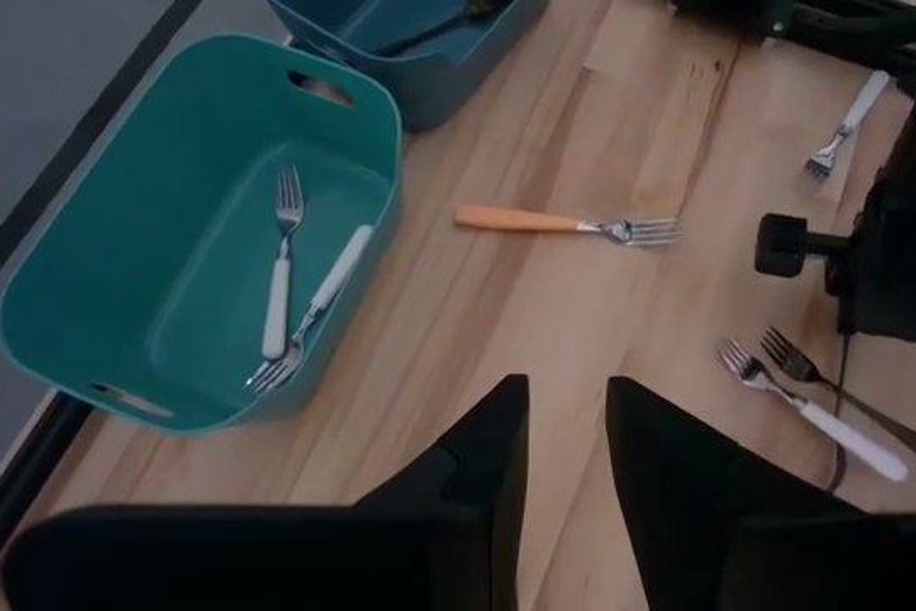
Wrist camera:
can you tell me if the silver fork at (743, 364) is down or up from the orange-handled fork at (655, 231) in the picture? Answer: down
Which way — right or left — should the gripper move to back off from the dark fork at (781, 348)? Answer: left
To land on the orange-handled fork at (655, 231), should the dark fork at (781, 348) move up or down on screen? Answer: up
The gripper should back off from the silver fork at (743, 364); which way should it move sideways? Answer: left
Which side should the orange-handled fork at (655, 231) be moved toward, right or left in this photo, to come in line with the gripper? Answer: left
